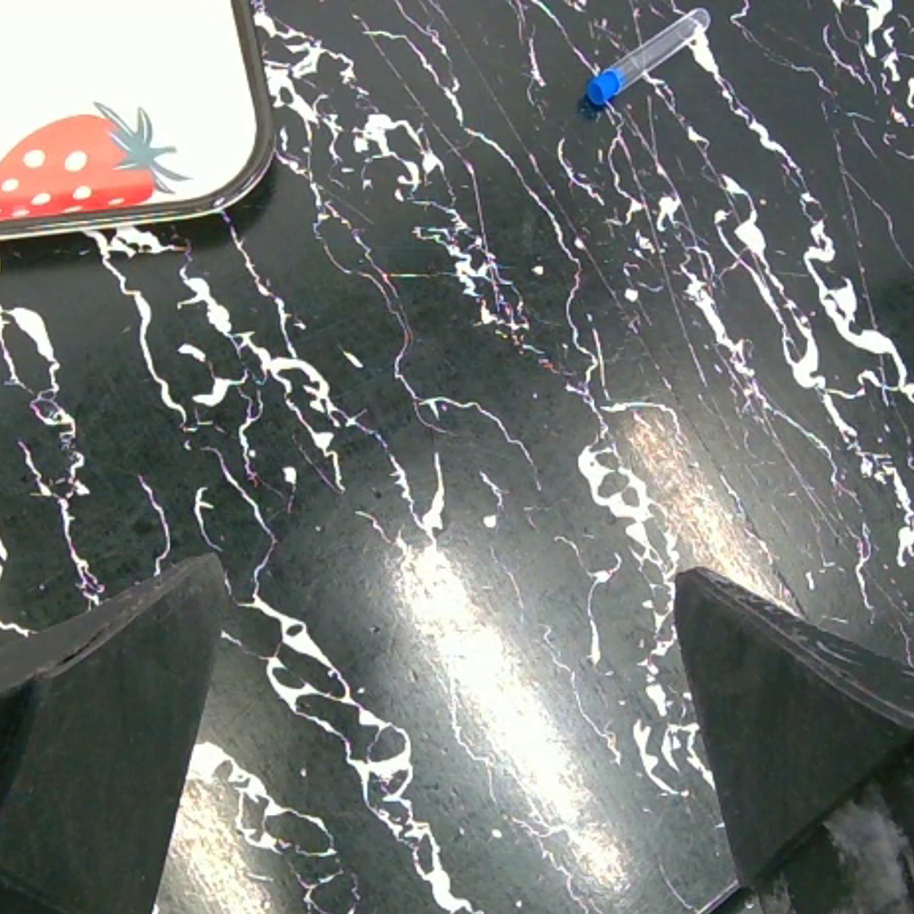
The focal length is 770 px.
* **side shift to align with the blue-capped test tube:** Right 9 cm
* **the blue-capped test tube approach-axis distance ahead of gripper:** 35 cm
